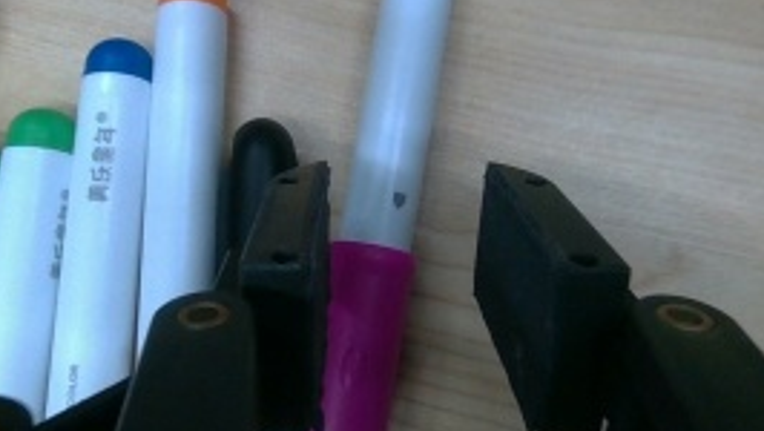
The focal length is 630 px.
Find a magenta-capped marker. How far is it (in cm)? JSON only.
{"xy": [412, 30], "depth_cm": 12.5}
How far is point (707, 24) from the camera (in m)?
0.137
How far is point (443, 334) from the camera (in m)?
0.127
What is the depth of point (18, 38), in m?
0.145
